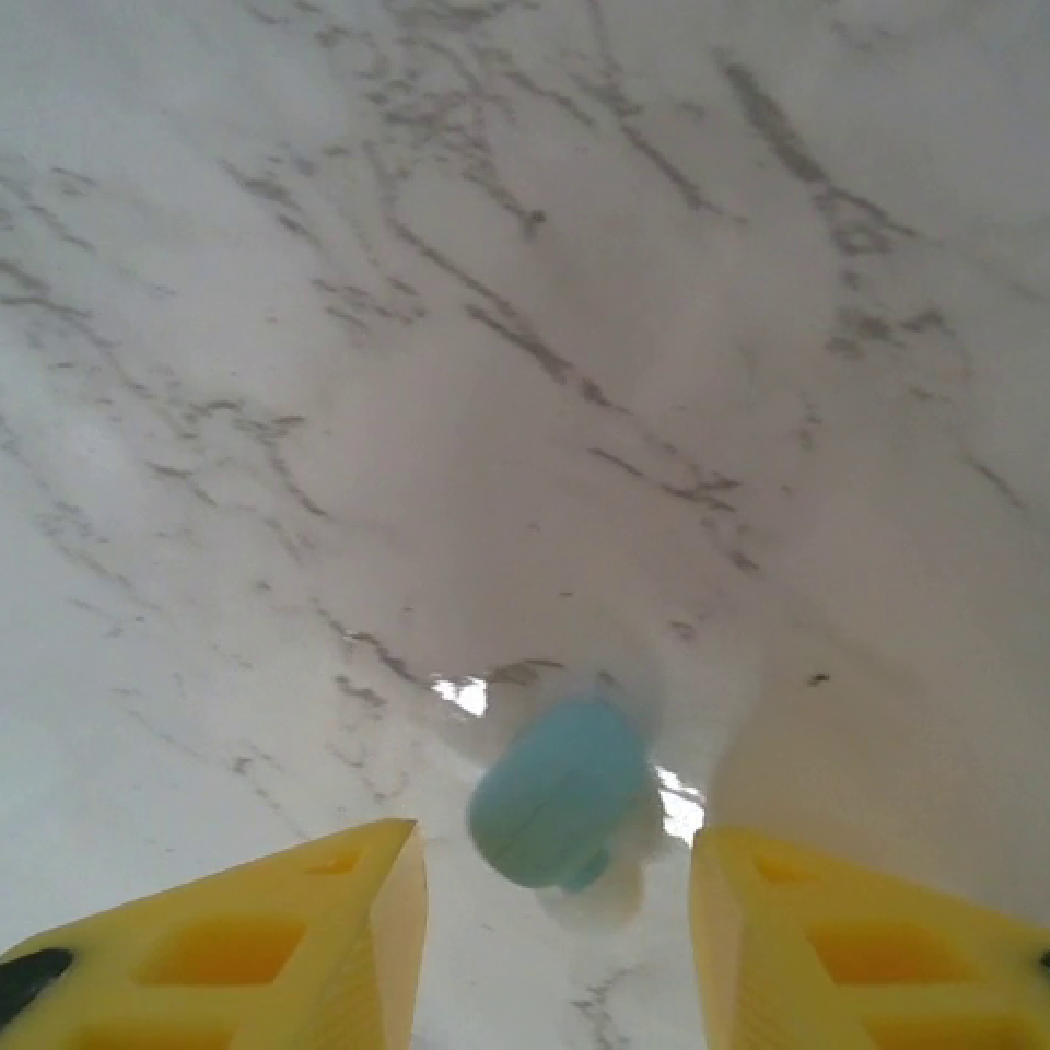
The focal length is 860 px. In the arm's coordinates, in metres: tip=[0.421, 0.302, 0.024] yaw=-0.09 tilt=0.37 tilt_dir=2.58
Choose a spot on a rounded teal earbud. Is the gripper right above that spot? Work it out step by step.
Rounded teal earbud: at (545, 810)
Going straight down, the gripper lands at: (566, 849)
Gap right in the image: about -0.002 m
Gap up in the image: about 0.007 m
Image right, in the arm's axes = (cos(yaw), sin(yaw)) = (cos(-0.09), sin(-0.09)) = (0.996, -0.090)
Image up, in the arm's axes = (-sin(yaw), cos(yaw)) = (0.090, 0.996)
Move = gap right * image right + gap up * image up = -0.002 * (0.996, -0.090) + 0.007 * (0.090, 0.996) = (-0.001, 0.007) m
New position = tip + move = (0.421, 0.302) + (-0.001, 0.007) = (0.420, 0.309) m
Length of the move = sqrt((-0.001)^2 + 0.007^2) = 0.007 m
Lined up (within 0.02 m)? 0.007 < 0.02, so yes
